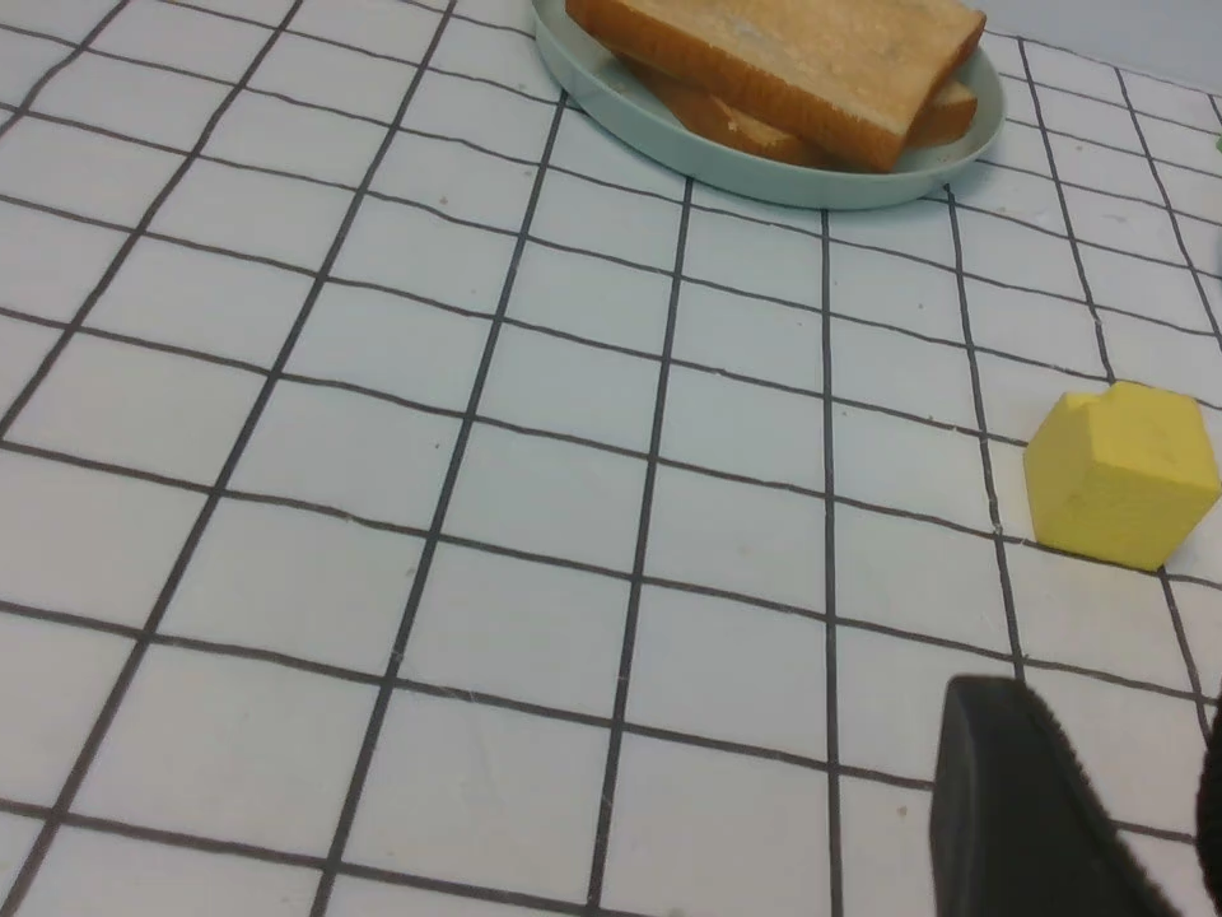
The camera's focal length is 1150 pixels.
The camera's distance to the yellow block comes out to 0.283 metres.
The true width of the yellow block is 0.051 metres.
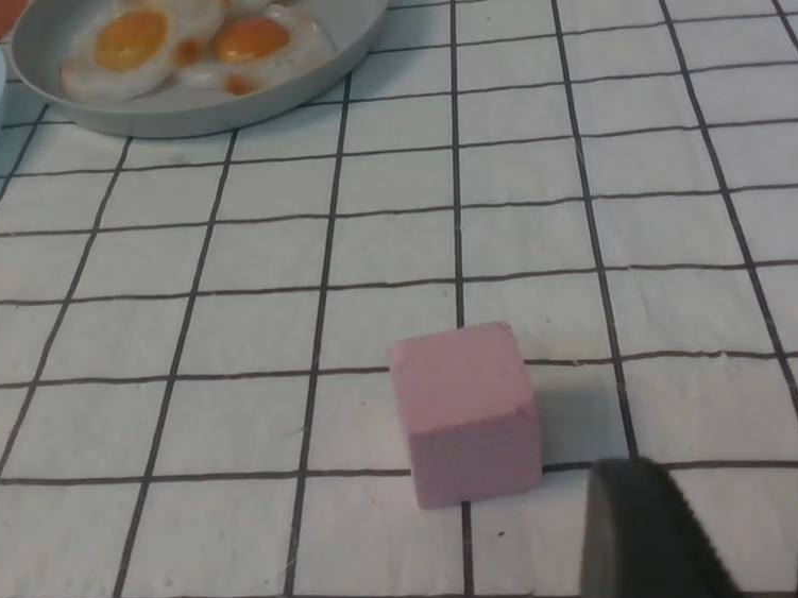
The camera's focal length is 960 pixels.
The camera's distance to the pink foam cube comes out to 0.246 metres.
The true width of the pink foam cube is 0.035 metres.
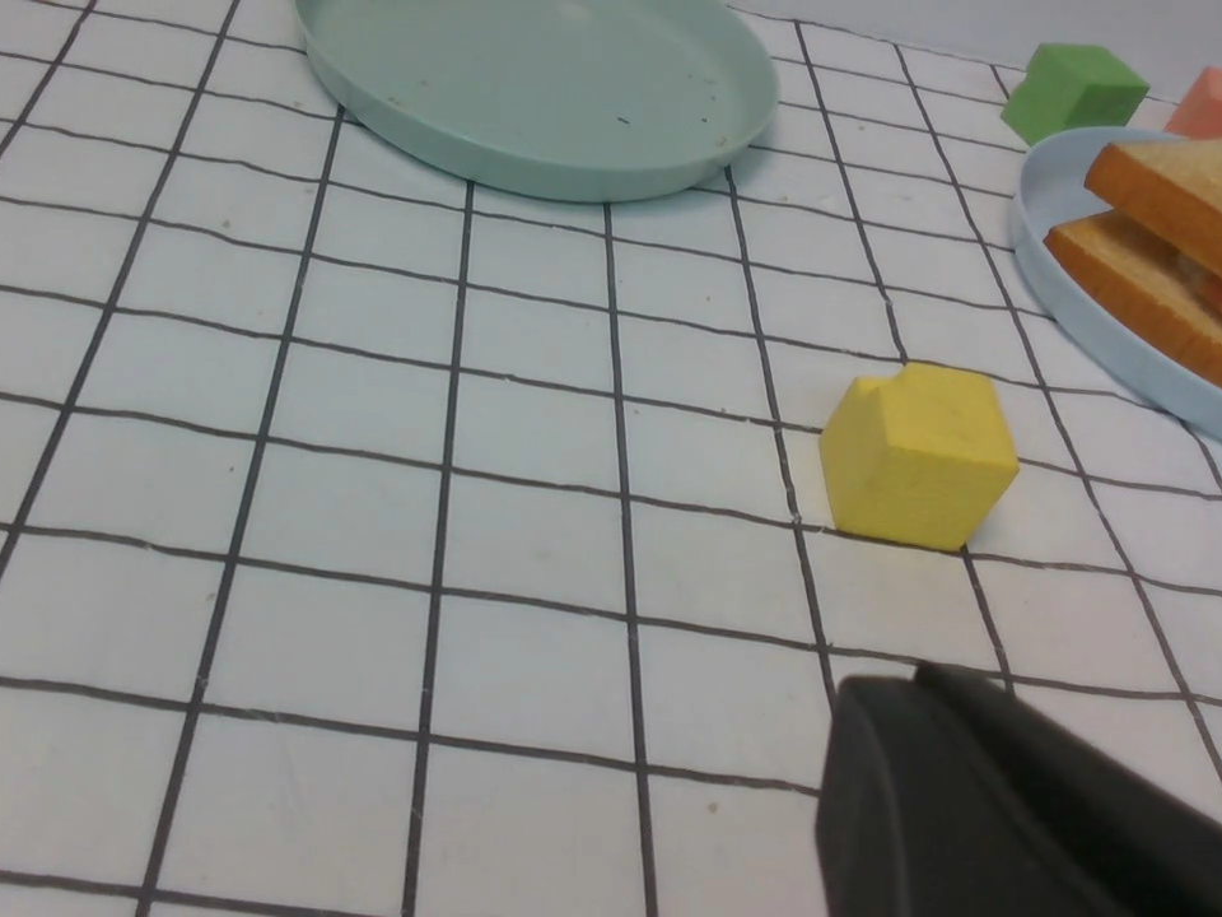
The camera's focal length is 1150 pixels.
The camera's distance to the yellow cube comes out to 0.282 metres.
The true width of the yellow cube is 0.050 metres.
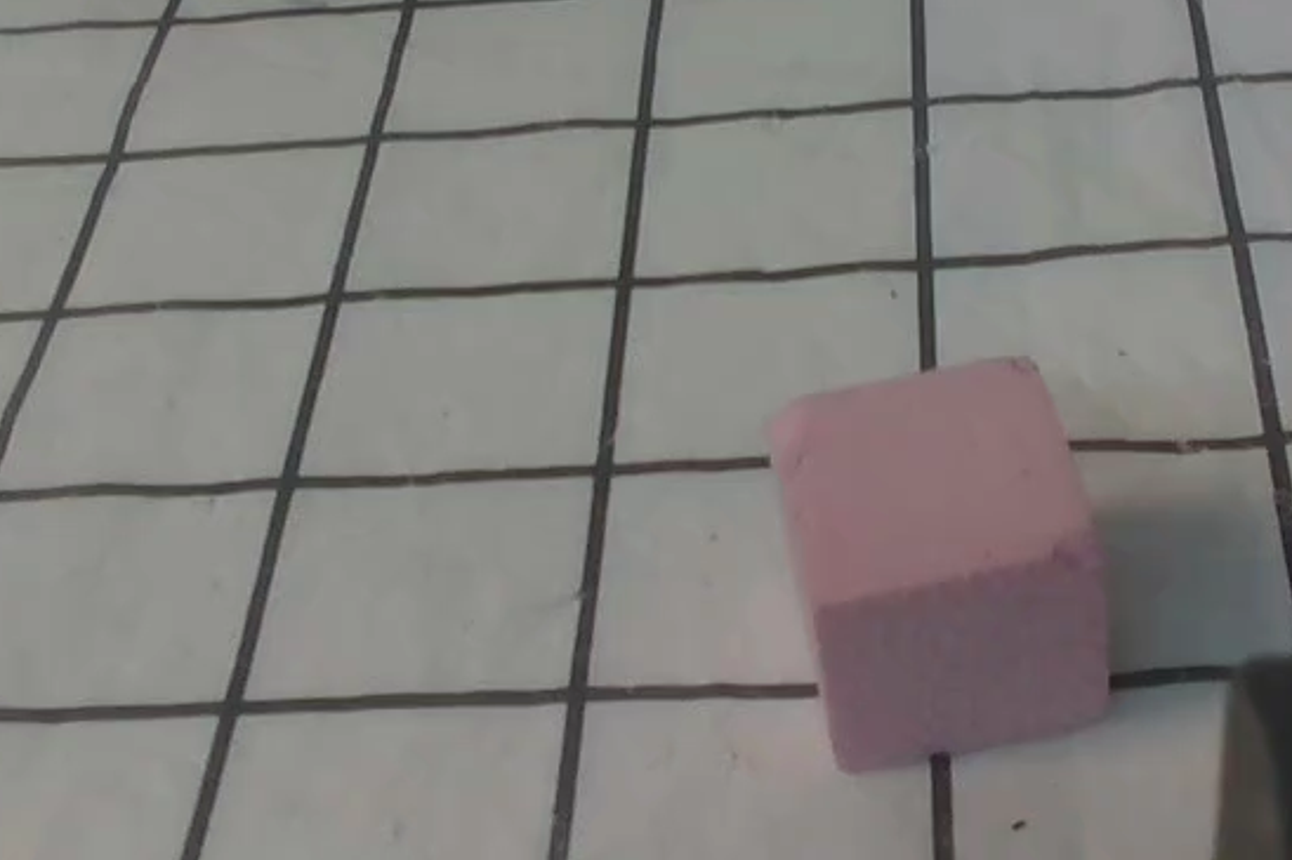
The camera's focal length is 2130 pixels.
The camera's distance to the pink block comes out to 0.247 metres.
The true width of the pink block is 0.034 metres.
